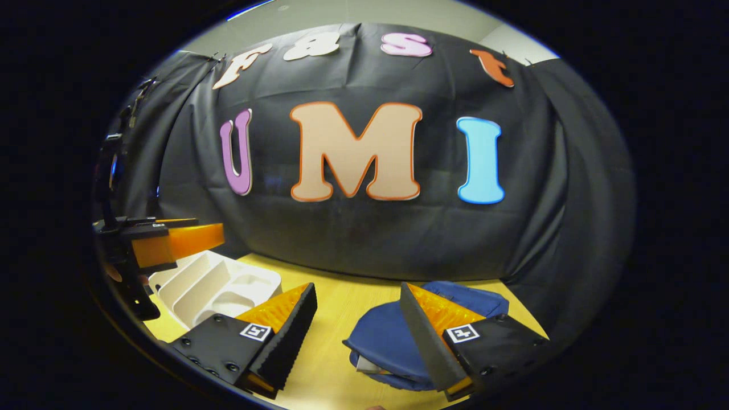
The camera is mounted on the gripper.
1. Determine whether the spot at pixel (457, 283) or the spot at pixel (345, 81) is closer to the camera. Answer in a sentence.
Pretty sure it's the spot at pixel (345, 81).
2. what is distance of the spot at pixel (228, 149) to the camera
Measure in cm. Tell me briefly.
Depth: 44.2 cm.
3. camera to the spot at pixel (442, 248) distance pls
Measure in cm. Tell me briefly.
Looks like 56.1 cm.
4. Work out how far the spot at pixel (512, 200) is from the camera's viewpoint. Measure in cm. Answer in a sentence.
The depth is 49.4 cm.
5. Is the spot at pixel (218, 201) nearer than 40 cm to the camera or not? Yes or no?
no
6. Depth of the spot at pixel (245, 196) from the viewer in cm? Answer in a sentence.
That's 52.5 cm.
